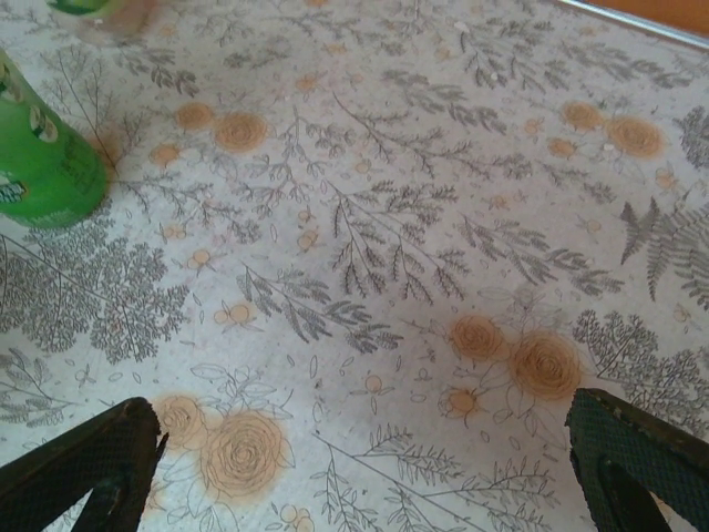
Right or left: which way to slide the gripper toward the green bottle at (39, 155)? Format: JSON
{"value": "left"}

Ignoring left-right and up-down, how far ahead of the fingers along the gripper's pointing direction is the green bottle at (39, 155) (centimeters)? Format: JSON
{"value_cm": 16.9}

